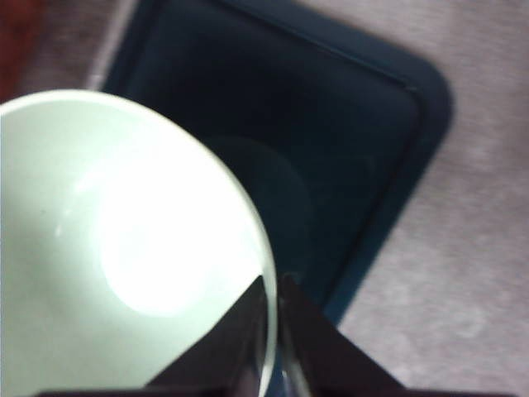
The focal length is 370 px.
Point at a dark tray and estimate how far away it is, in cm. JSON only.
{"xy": [327, 119], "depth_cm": 17.2}
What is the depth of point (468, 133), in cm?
16.5
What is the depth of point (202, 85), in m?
0.182
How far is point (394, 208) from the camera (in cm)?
16.9
